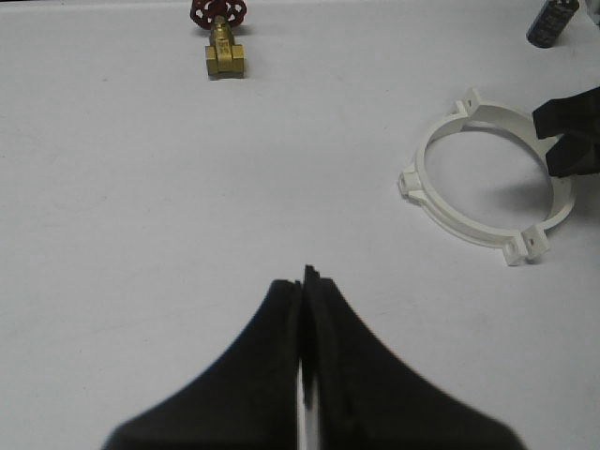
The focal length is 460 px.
(1) Range to the surface at column 540, row 341? [millimetres] A rough figure will do. Format: JSON
Solution: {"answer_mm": 318}
(2) Tell me the distance from the viewpoint to the surface at column 169, row 164. [millimetres] A rough figure will do. Format: JSON
Solution: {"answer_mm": 373}
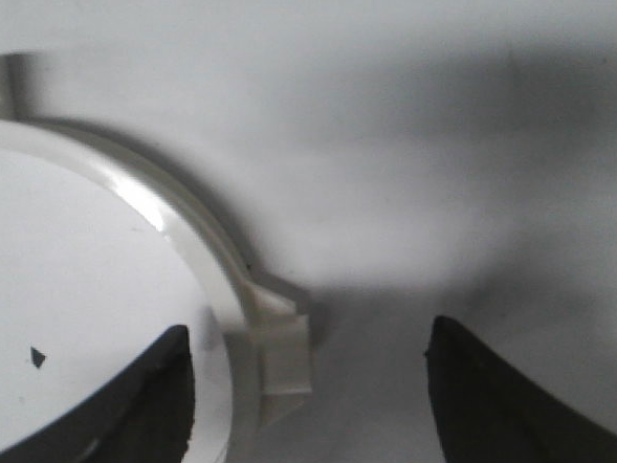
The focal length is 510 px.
(3) Range to the surface at column 576, row 190? [millimetres] A rough figure will do. Format: JSON
Solution: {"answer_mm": 130}
(4) Tell me the distance from the viewpoint to the surface at column 73, row 19. [millimetres] A rough figure will do. Format: JSON
Solution: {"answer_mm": 124}
